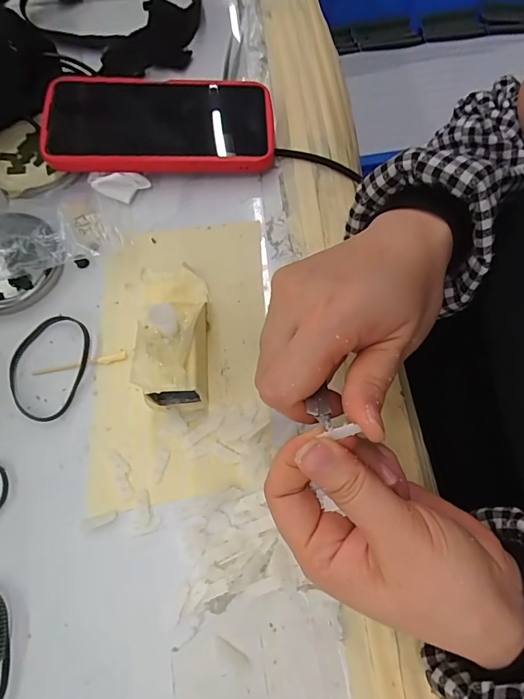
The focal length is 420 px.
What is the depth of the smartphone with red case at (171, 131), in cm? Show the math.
Endpoints: (40, 124), (274, 130)
Actual span: about 18.0 cm
Span in pixels = sqrt((274 - 40)^2 + (130 - 124)^2) = 234 px
Distance from the camera = focal length * actual span / span in pixels = 420 * 18.0 / 234 = 32.3 cm
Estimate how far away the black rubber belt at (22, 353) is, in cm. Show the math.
Endpoints: (70, 316), (27, 418)
Actual span: about 7.1 cm
Span in pixels = sqrt((70 - 27)^2 + (418 - 316)^2) = 111 px
Distance from the camera = focal length * actual span / span in pixels = 420 * 7.1 / 111 = 26.9 cm
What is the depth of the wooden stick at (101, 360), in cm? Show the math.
Endpoints: (34, 375), (127, 354)
Actual span: about 6.1 cm
Span in pixels = sqrt((127 - 34)^2 + (375 - 354)^2) = 95 px
Distance from the camera = focal length * actual span / span in pixels = 420 * 6.1 / 95 = 27.0 cm
